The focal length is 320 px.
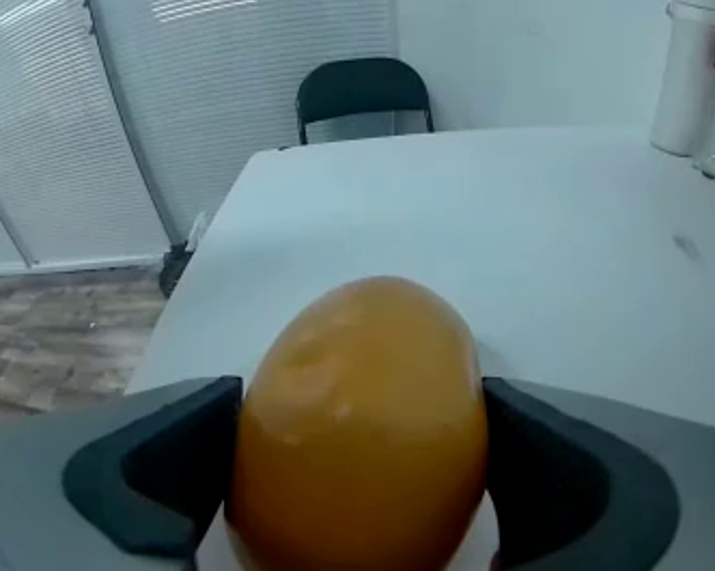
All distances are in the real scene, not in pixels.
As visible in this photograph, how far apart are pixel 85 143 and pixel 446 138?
5.267 feet

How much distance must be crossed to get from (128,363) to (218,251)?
4.169 ft

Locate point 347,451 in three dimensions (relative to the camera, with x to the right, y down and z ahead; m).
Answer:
(-0.002, 0.035, 0.067)

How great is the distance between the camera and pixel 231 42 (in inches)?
36.82

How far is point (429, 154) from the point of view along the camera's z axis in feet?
1.144

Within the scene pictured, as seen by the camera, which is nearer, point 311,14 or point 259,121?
point 311,14

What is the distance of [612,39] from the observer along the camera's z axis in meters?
0.349

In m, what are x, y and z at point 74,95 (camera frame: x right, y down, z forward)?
(-1.238, -0.750, 0.984)

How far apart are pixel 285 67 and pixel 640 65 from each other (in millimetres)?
1102

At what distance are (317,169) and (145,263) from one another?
5.364ft

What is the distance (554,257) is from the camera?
22.3 cm

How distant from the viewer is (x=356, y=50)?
98.1 centimetres

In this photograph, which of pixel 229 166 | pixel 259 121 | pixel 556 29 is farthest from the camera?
pixel 229 166

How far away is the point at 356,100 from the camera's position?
3.329 ft

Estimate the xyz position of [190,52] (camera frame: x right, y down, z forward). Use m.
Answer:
(-0.645, -0.847, 0.949)

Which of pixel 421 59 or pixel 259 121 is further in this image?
pixel 259 121

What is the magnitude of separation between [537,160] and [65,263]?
233.5 cm

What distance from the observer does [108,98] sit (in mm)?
1008

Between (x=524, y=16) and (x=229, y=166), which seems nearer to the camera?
(x=524, y=16)

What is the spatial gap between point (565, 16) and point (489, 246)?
60.7 centimetres

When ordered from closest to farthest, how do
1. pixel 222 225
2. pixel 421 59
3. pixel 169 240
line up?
pixel 222 225 < pixel 421 59 < pixel 169 240

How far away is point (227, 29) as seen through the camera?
901 mm

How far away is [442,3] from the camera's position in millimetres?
853
